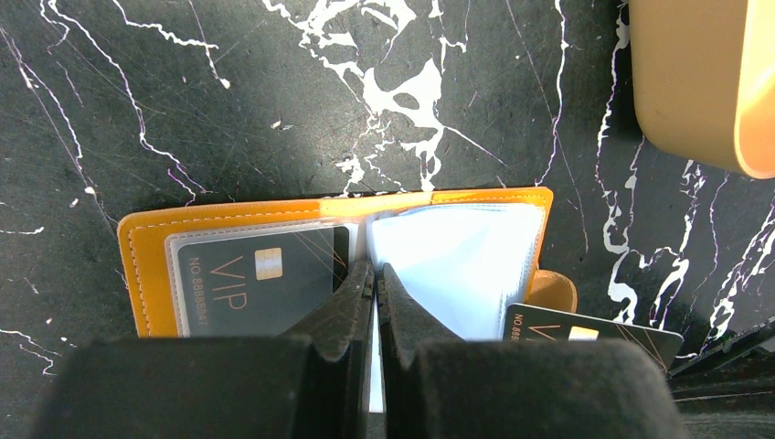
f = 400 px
the card holder at 152,265 horizontal offset from tool tip:
66 mm to the left
